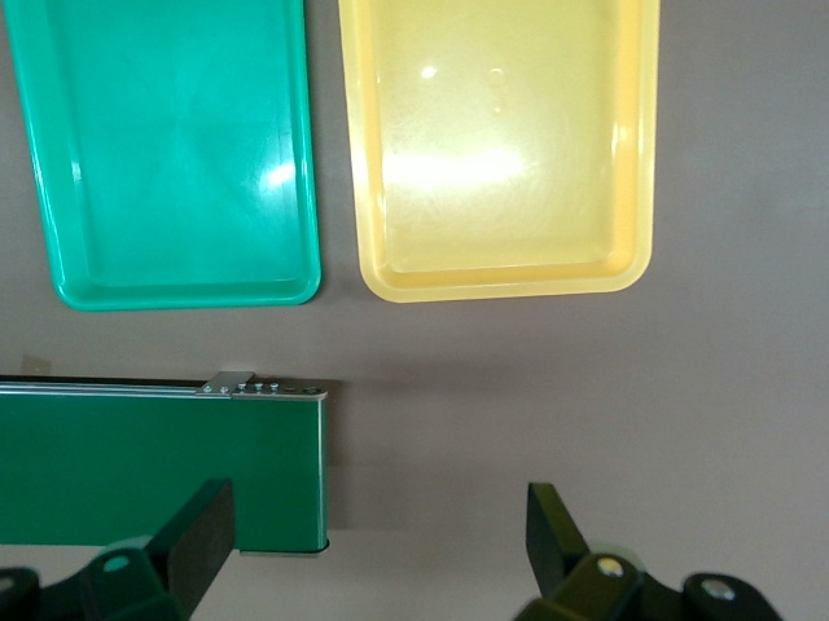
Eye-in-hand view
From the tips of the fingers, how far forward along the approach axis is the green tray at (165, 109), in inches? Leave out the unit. 12.7
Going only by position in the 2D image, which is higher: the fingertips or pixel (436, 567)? the fingertips
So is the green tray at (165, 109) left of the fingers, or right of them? left
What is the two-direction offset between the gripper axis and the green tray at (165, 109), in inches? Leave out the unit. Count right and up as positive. [-8.6, 8.3]
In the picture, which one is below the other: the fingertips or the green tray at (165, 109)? the fingertips
